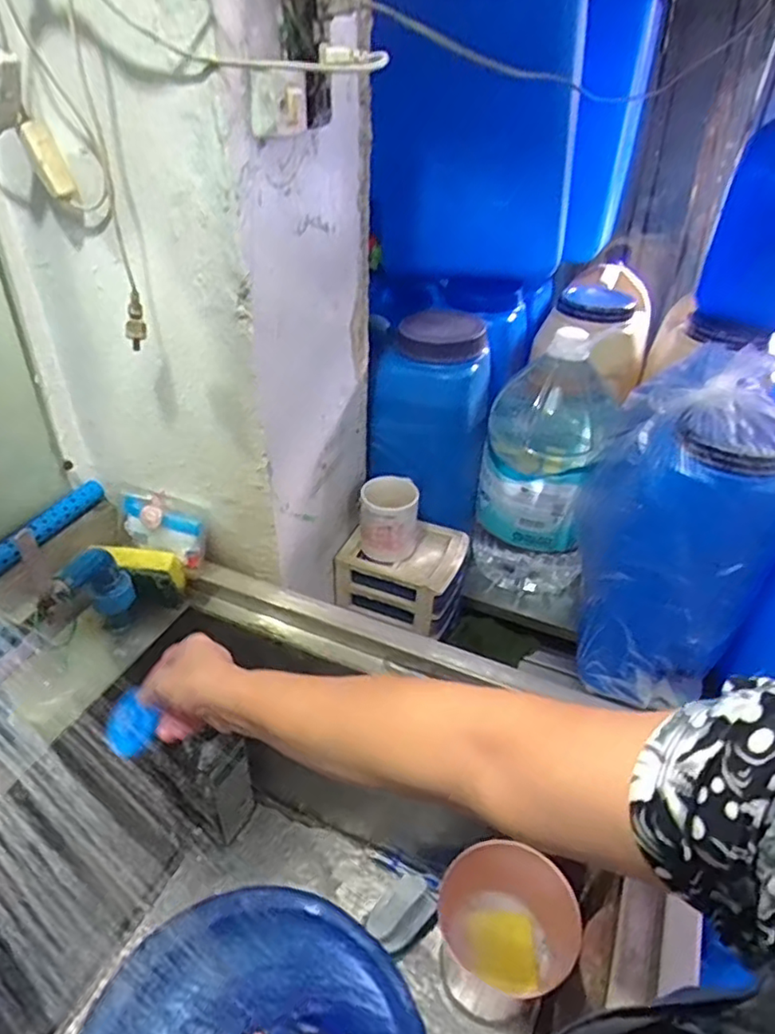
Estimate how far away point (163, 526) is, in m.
0.72
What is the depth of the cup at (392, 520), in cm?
89.3
